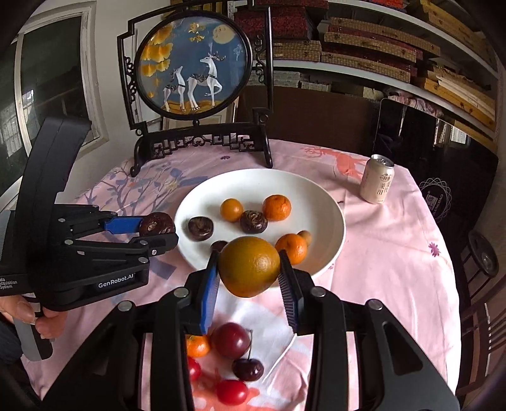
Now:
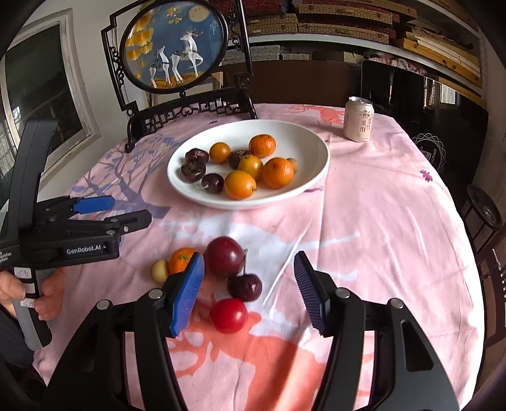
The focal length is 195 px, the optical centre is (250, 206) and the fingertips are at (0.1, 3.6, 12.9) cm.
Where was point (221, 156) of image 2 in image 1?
[232, 216]
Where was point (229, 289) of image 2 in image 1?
[233, 369]
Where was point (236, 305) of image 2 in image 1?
[239, 387]
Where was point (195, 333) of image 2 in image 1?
[199, 398]
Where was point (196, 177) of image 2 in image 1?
[204, 237]
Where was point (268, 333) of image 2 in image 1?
[264, 404]
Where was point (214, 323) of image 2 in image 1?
[217, 395]
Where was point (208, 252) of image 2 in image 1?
[215, 334]
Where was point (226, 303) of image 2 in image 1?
[231, 383]
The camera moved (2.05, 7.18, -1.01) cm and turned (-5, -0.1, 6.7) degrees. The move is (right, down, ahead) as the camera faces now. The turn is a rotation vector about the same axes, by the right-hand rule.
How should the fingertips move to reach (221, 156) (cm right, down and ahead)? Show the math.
Same point in image 1: (232, 216)
Lens distortion: small
With the camera's turn undone = (232, 216) rotated by (5, 0.1, -6.7) degrees = (233, 201)
Disparity in y = 201 - 156 = 45 px
Pixels from centre = 201 - 206 = -5 px
Depth = (focal length * move down - pixels from centre * move ahead) / disparity = (195 * 7.18 - (-5) * (-1.01)) / 45 = (1400.1 - 5.05) / 45 = 1395.05 / 45 = 31.0 cm
Right of the camera: about -4.8 cm
Down from the camera: about -8.1 cm
From the fingertips = (right, down, depth) - fingertips = (-4.8, -8.1, 31.0) - (0.1, 3.6, 12.9) = (-4.9, -11.7, 18.1) cm
If I closed now, would that point be between the fingertips? no
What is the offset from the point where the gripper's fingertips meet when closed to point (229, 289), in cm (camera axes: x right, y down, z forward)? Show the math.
Same point in image 1: (233, 369)
Lens distortion: too large to triangulate
Depth: about 16.1 cm
Right of the camera: about -1.9 cm
Down from the camera: about 7.4 cm
From the fingertips = (right, down, depth) - fingertips = (-1.9, 7.4, 16.1) - (0.1, 3.6, 12.9) = (-2.0, 3.8, 3.2) cm
If I closed now, would that point be between the fingertips? no
